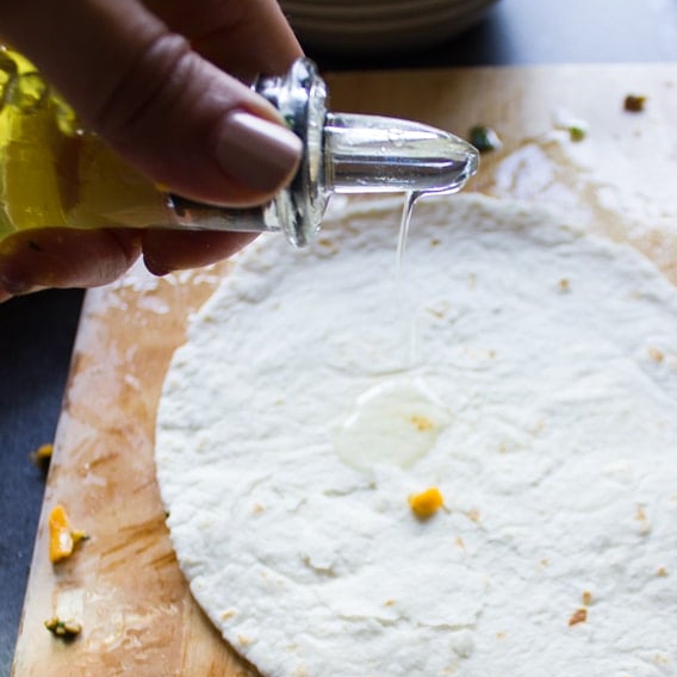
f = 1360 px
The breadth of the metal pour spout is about 0.033 m.
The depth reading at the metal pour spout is 0.323 m.
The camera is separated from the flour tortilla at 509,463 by 0.409 m.
